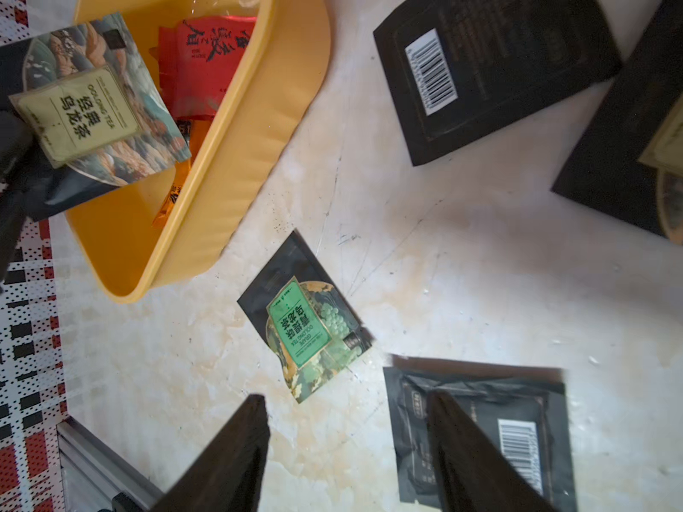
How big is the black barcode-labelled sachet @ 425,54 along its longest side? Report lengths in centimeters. approximately 3.7 cm
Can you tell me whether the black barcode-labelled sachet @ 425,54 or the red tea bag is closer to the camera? the black barcode-labelled sachet
